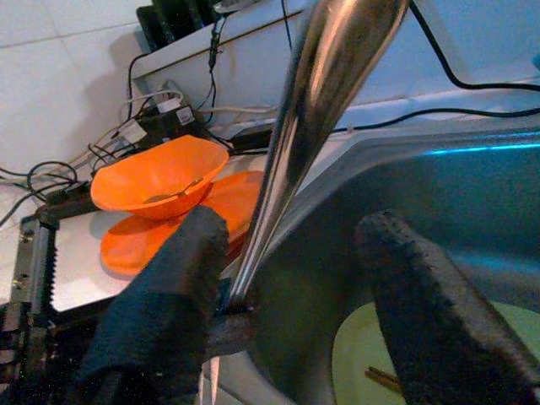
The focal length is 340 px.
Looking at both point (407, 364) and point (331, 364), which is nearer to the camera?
point (407, 364)

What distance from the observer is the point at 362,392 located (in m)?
0.336

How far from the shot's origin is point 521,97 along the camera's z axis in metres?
0.398

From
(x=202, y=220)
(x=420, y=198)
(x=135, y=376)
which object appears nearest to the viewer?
(x=135, y=376)

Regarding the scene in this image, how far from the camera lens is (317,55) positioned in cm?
7.1

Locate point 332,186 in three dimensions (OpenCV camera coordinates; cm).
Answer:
(7.7, -1.2, 41.2)

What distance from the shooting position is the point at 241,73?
0.651 metres

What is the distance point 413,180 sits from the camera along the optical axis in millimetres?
425

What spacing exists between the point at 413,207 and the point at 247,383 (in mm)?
321

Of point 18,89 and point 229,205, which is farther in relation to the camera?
point 18,89

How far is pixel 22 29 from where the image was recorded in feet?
2.361

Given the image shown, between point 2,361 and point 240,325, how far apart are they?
0.086 m

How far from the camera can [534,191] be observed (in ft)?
1.196

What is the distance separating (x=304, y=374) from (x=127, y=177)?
0.375m

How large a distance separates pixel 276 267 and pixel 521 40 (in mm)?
363

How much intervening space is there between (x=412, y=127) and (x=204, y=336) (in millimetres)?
480

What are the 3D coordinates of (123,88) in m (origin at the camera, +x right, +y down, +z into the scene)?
(-0.379, -0.280, 0.880)

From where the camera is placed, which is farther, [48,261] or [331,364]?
[331,364]

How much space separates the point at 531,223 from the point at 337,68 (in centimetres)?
42.0

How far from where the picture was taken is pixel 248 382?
7.99 inches

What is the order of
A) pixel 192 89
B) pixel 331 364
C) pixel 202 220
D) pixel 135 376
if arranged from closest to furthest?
1. pixel 135 376
2. pixel 202 220
3. pixel 331 364
4. pixel 192 89

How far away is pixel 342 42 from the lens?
6.8cm

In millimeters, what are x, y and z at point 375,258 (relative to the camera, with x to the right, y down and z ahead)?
(28, 17, 91)
